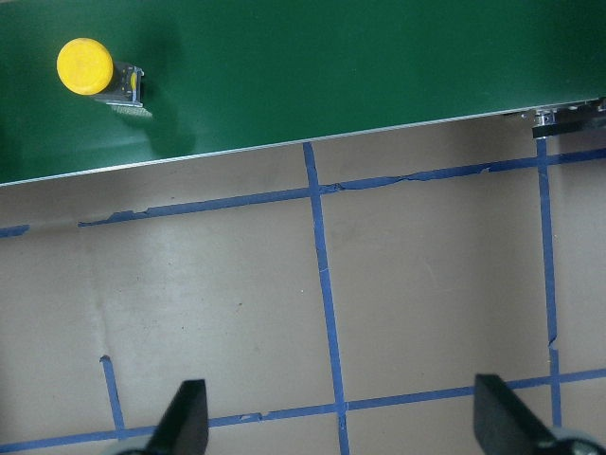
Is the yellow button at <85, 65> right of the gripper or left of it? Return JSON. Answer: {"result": "left"}
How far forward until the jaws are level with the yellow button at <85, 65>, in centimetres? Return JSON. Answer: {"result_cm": 16.1}
